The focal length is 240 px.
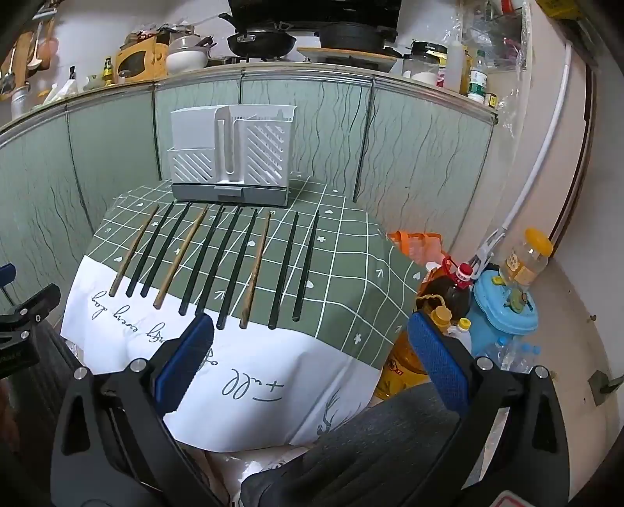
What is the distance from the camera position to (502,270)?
617mm

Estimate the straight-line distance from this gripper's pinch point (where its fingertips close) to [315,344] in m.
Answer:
0.13

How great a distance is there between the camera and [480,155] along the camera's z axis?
62.8 centimetres

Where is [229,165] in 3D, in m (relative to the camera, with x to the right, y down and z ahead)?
(-0.146, -0.152, 0.402)

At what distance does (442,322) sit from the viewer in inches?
16.35

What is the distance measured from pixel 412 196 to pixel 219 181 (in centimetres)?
64.5

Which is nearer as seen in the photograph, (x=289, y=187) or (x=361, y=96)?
(x=289, y=187)

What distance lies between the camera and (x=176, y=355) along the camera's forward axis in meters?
0.07

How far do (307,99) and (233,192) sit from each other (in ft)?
1.60

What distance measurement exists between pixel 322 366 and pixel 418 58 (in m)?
0.92

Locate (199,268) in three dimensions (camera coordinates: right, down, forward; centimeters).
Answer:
(-14.5, 2.5, 29.3)

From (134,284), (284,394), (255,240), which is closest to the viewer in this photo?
(284,394)

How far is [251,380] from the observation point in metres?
0.19

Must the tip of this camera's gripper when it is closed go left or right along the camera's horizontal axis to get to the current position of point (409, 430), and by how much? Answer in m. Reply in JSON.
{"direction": "right", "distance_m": 0.076}

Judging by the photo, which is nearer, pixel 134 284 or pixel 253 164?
pixel 134 284

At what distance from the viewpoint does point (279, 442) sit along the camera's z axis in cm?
22.0

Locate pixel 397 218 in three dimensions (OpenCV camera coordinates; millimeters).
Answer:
(326, -111, 840)

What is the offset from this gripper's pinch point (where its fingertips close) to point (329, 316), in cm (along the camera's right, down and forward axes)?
(2.1, 3.9, 12.9)

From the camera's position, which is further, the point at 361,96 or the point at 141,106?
the point at 141,106

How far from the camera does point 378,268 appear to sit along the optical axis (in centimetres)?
33.5

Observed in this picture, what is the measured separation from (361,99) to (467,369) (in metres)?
0.78

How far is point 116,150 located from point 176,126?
59.7cm

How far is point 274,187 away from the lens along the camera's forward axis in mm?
427

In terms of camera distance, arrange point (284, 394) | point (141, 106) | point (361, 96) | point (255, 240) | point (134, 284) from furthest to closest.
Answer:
point (141, 106)
point (361, 96)
point (255, 240)
point (134, 284)
point (284, 394)

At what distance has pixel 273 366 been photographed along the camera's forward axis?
8.29 inches

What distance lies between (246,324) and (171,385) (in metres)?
0.18

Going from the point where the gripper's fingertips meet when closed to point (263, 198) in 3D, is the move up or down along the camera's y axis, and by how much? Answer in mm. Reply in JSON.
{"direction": "up", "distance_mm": 129}
